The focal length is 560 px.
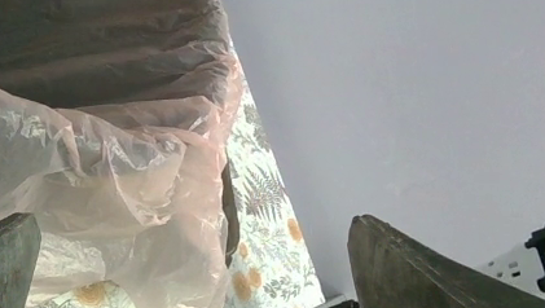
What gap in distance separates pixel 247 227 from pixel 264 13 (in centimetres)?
45.6

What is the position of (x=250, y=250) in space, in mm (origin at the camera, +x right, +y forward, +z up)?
(-33, 775, -134)

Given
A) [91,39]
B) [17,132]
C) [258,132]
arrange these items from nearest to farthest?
[17,132] → [91,39] → [258,132]

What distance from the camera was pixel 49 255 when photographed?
7.44 inches

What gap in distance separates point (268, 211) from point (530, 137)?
1.299 feet

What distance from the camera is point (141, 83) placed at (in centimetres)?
28.1

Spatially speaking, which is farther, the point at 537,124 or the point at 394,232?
the point at 537,124

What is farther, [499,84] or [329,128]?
[329,128]

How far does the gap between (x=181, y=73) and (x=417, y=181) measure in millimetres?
717

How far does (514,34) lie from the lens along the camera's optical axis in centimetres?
87.2

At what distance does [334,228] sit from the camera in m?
0.993

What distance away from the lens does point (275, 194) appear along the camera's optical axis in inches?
35.81

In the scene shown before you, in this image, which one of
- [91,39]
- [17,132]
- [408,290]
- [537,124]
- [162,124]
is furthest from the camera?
[537,124]

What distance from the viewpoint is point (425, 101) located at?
36.55 inches

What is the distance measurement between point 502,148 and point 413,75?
0.176 metres

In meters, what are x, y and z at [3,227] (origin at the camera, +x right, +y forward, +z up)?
(-0.063, 0.123, -0.017)

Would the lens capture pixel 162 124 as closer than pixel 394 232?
No

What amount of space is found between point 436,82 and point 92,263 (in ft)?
2.632

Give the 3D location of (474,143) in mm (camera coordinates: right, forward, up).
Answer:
(304, 895, 17)

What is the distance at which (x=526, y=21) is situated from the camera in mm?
865

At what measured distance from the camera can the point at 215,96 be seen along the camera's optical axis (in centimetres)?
25.6

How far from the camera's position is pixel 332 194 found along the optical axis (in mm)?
995

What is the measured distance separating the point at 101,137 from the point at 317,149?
843 mm
